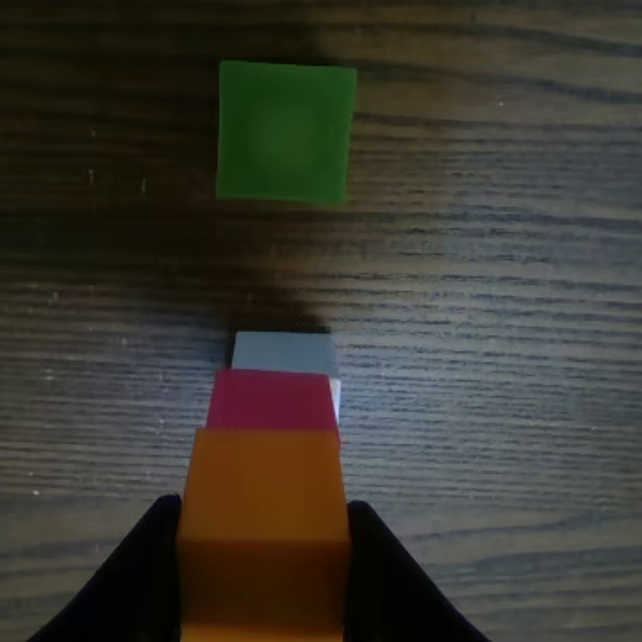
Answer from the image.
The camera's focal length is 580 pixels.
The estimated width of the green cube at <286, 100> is 0.025 meters.
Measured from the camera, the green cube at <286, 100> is 0.110 meters away.
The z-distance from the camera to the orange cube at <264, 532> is 0.082 meters.
